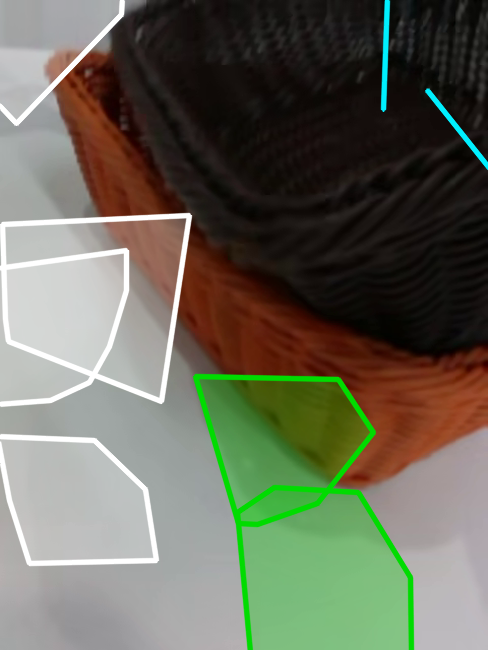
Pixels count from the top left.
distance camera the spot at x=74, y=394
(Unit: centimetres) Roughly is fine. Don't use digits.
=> twenty-seven centimetres
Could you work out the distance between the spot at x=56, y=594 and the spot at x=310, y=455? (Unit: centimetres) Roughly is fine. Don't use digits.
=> eleven centimetres
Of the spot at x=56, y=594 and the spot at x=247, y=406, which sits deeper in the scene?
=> the spot at x=247, y=406
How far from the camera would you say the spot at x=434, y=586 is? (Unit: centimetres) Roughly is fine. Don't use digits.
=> twenty-three centimetres
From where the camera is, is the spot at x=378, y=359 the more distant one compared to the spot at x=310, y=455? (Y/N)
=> N
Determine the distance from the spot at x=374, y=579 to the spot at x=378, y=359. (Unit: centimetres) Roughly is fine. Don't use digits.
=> nine centimetres
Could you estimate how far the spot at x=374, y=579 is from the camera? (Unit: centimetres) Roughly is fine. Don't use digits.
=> twenty-three centimetres
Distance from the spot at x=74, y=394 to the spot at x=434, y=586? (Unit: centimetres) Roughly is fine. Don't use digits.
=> sixteen centimetres
